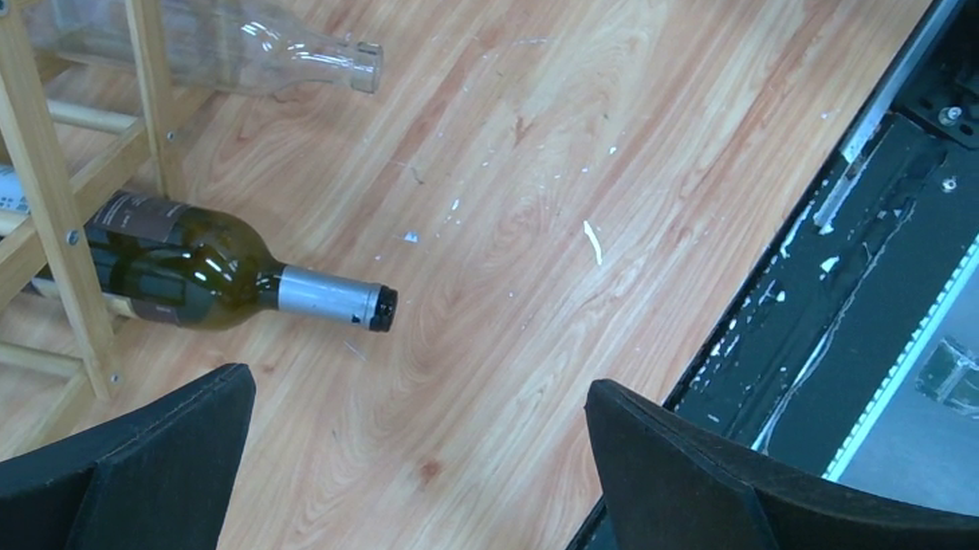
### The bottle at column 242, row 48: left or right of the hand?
left

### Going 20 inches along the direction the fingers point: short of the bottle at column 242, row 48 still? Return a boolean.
false

